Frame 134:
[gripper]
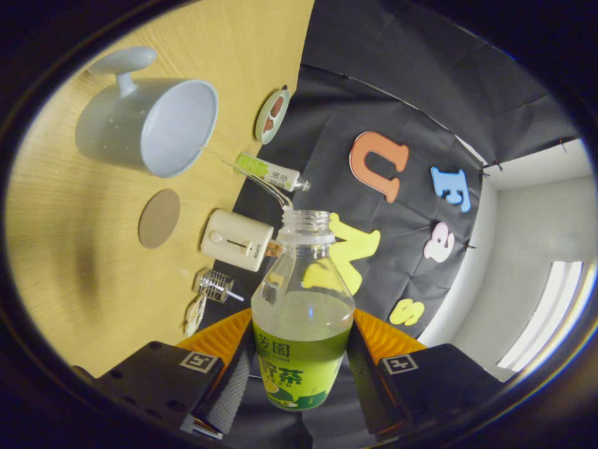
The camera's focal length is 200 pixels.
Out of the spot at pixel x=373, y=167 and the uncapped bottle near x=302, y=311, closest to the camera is the uncapped bottle near x=302, y=311.
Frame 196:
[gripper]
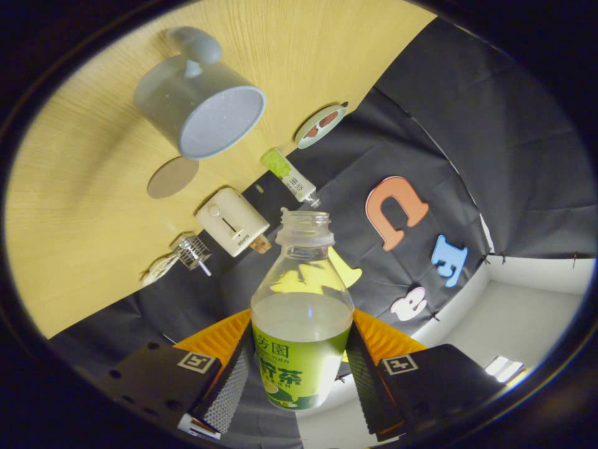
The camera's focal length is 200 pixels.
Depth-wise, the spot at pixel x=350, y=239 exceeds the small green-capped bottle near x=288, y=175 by 318 mm.
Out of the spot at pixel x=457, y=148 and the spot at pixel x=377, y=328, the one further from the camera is the spot at pixel x=457, y=148.
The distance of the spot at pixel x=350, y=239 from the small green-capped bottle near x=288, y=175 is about 461 mm.
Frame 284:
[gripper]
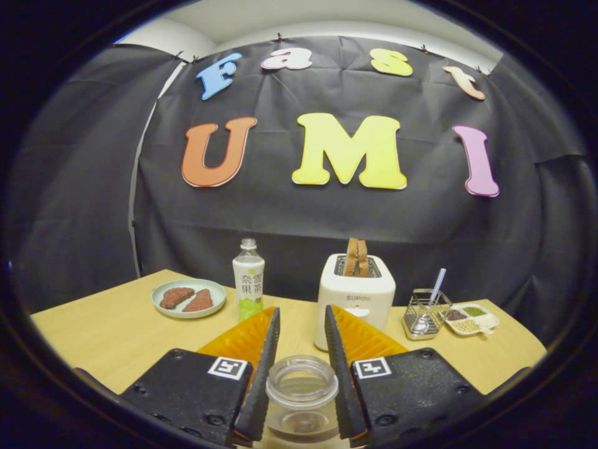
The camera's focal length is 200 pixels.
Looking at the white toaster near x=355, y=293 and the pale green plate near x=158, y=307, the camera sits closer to the white toaster.
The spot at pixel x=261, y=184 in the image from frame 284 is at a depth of 605 mm.
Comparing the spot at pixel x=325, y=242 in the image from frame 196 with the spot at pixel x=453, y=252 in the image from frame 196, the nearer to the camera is the spot at pixel x=325, y=242 in the image from frame 196.
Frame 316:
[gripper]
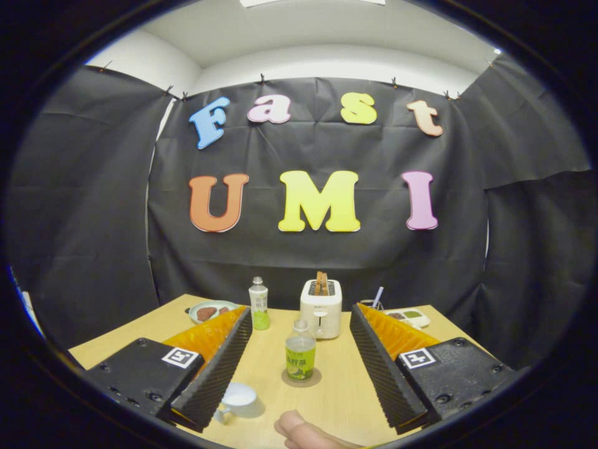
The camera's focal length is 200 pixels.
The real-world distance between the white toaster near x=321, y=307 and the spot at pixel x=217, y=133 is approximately 1054 mm.
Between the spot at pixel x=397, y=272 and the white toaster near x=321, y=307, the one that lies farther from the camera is the spot at pixel x=397, y=272.
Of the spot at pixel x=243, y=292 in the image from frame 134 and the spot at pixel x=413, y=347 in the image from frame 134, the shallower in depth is the spot at pixel x=413, y=347 in the image from frame 134.
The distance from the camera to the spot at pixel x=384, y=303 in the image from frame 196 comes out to 924 mm.
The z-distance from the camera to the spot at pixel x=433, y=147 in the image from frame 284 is 501 mm.
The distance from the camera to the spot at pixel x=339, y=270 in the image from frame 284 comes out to 385 mm.
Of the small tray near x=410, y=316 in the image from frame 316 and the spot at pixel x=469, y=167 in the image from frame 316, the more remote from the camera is the spot at pixel x=469, y=167 in the image from frame 316.
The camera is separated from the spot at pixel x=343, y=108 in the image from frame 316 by 873 mm.
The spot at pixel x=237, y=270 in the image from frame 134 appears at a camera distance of 764 mm.
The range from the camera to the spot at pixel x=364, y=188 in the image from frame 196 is 802 mm.
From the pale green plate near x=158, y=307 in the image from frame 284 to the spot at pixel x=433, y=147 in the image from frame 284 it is 940 mm.
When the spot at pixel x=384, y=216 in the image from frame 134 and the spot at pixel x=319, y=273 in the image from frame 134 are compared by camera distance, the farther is the spot at pixel x=384, y=216 in the image from frame 134.
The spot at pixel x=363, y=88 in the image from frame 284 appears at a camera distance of 559 mm.
